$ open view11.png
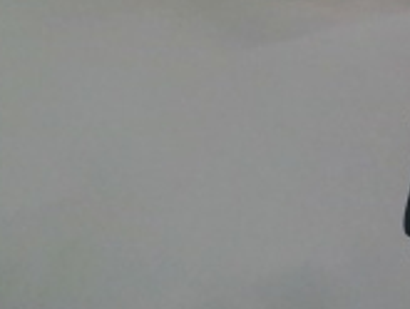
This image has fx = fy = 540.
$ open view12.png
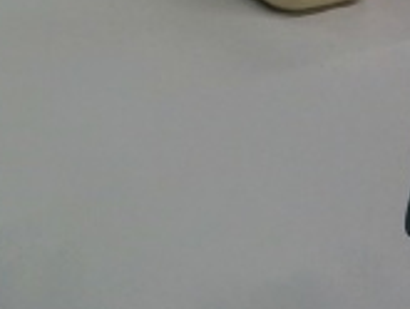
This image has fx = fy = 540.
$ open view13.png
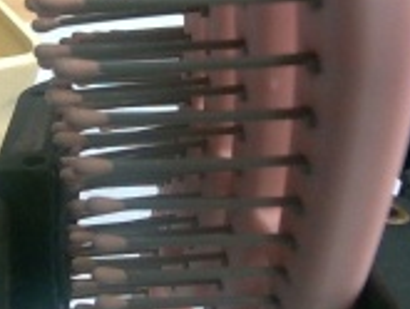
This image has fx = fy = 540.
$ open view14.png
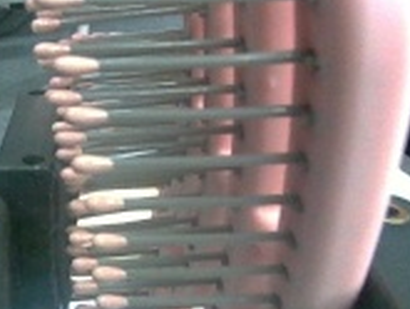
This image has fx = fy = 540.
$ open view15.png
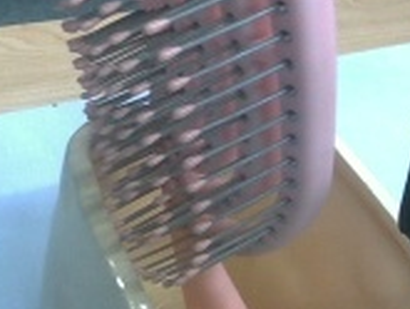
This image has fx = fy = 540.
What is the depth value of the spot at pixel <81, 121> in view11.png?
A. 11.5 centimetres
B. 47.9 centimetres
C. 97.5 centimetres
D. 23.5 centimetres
D.
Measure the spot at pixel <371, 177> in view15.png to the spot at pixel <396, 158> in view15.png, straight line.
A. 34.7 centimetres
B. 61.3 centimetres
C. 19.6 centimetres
C.
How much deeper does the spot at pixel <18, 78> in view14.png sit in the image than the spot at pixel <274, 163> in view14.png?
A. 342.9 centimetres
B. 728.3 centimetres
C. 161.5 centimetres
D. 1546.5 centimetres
C.
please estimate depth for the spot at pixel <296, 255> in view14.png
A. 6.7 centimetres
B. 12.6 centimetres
A.
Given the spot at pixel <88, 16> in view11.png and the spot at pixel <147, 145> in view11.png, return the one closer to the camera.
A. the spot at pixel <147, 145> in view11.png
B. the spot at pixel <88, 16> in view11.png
A.
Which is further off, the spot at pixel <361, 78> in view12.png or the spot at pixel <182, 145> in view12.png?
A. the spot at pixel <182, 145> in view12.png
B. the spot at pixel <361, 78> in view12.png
B.
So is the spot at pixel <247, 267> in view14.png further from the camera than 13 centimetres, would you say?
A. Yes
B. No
B.
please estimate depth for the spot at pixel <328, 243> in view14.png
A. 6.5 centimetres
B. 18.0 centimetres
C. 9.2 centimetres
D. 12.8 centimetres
A.
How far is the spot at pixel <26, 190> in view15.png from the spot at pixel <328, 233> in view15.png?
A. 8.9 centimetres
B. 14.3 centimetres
B.
